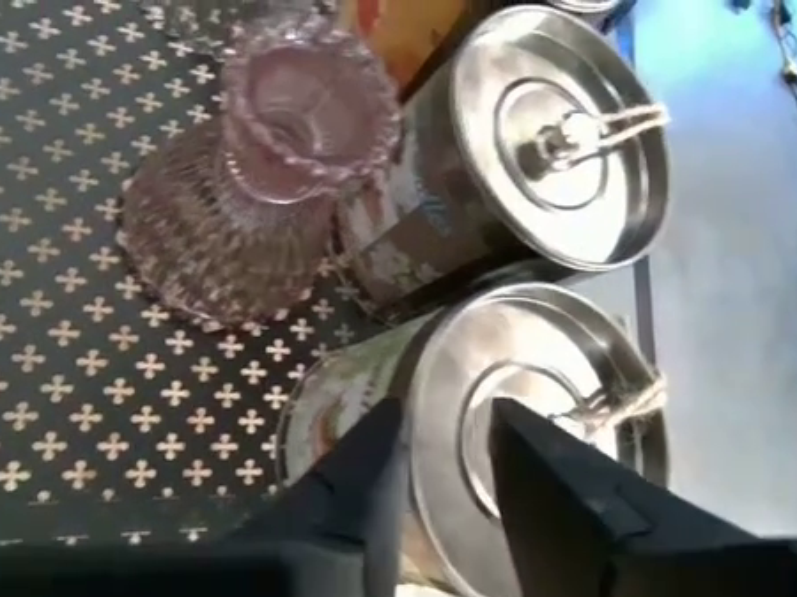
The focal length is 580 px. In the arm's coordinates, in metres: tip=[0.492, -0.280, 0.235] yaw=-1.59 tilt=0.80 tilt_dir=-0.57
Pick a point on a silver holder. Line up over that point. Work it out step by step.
Silver holder: at (459, 381)
Spot straight below the gripper: (449, 421)
Error right in the image ≈ 0.003 m
Error up in the image ≈ 0.008 m
Image right, in the arm's axes = (cos(yaw), sin(yaw)) = (cos(-1.59), sin(-1.59)) = (-0.019, -1.000)
Image up, in the arm's axes = (-sin(yaw), cos(yaw)) = (1.000, -0.019)
Move = error right × image right + error up × image up = 0.003 × (-0.019, -1.000) + 0.008 × (1.000, -0.019) = (0.008, -0.003) m
Goal = tip + move = (0.492, -0.280) + (0.008, -0.003) = (0.500, -0.283) m
Length of the move = √(0.008² + (-0.003)²) = 0.009 m
Lined up before moving (within 0.02 m)? 0.009 < 0.02, so yes
